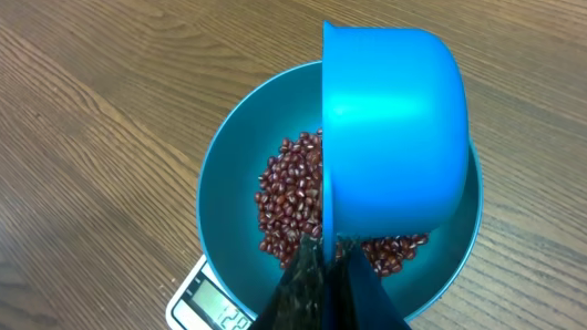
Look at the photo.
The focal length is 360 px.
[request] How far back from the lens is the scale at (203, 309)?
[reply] approximately 268 millimeters
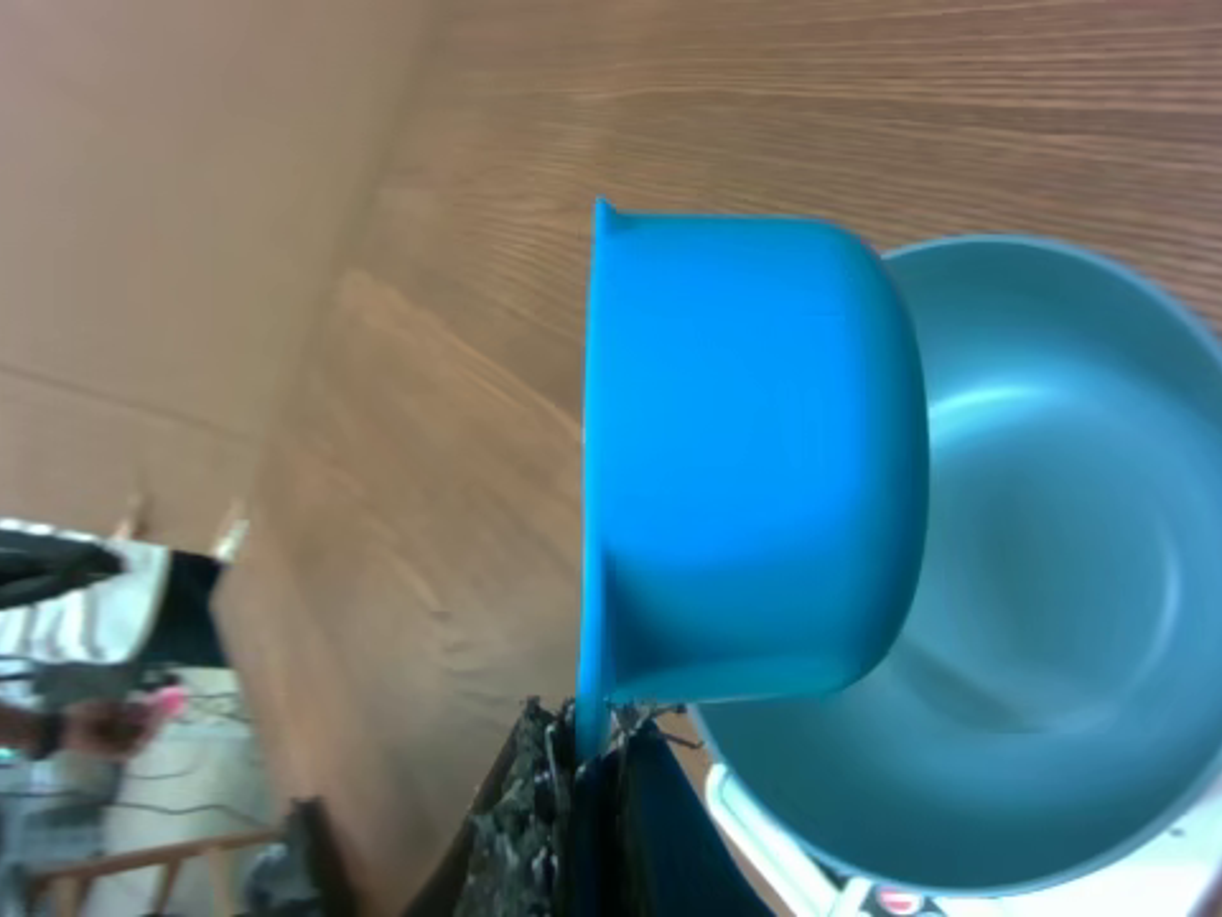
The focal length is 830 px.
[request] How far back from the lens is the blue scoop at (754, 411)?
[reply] approximately 95 millimeters
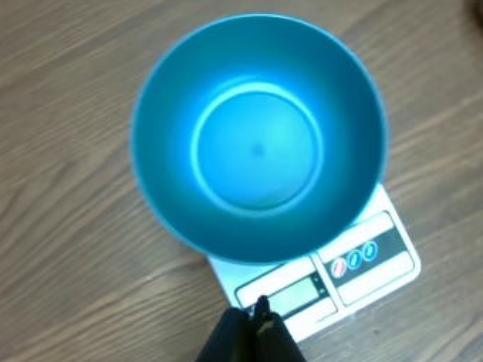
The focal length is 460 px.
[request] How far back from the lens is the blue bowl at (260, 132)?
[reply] approximately 368 millimeters
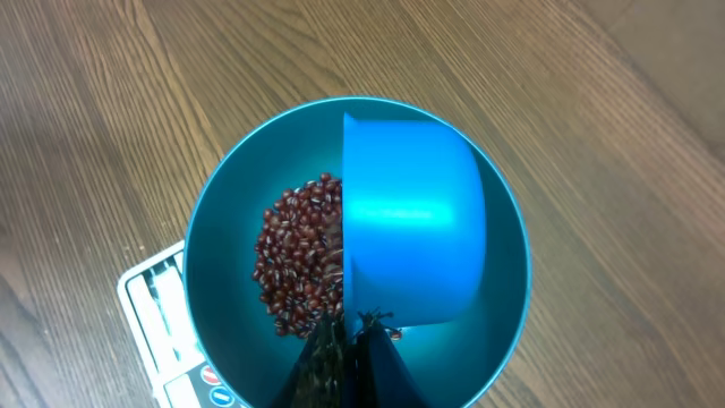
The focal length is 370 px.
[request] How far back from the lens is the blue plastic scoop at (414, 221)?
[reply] approximately 110 millimeters
